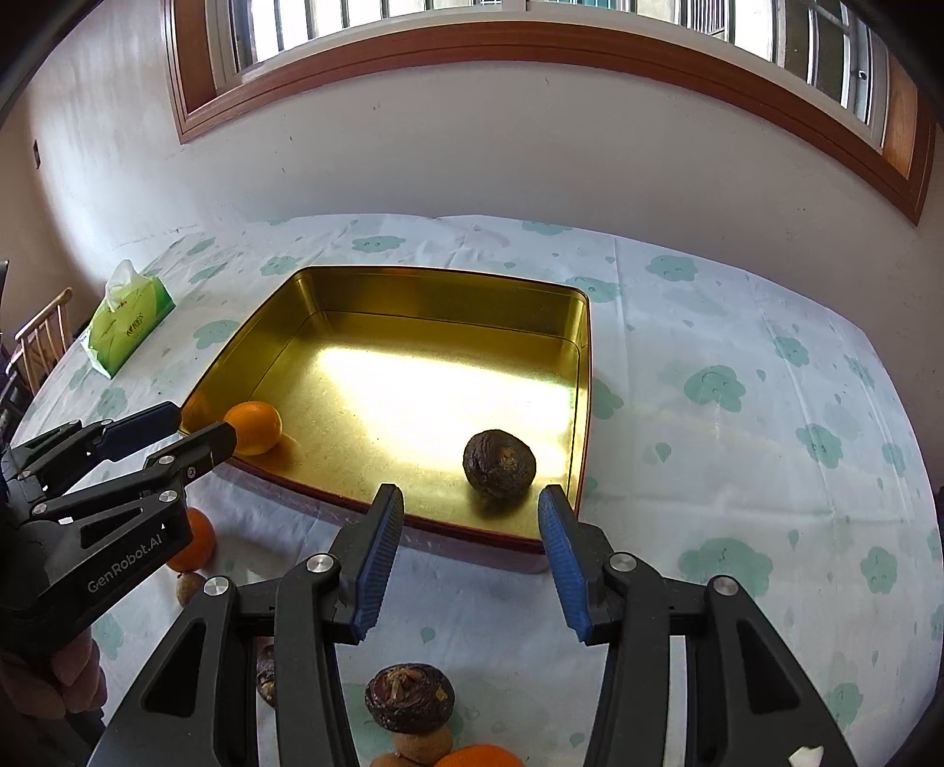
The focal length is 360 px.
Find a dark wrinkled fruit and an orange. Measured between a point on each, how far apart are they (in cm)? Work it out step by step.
Dark wrinkled fruit: at (500, 464), depth: about 17.8 cm
Orange: at (253, 425), depth: about 19.6 cm
Gap across the image: about 14.9 cm
Depth gap = 19.6 - 17.8 = 1.8 cm
Total distance = sqrt(gap across the image^2 + depth gap^2) = sqrt(14.9^2 + 1.8^2) = 15.0 cm
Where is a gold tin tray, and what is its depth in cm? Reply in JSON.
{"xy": [412, 377], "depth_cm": 25.3}
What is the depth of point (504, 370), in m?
0.253
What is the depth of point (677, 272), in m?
0.339
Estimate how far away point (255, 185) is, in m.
0.579
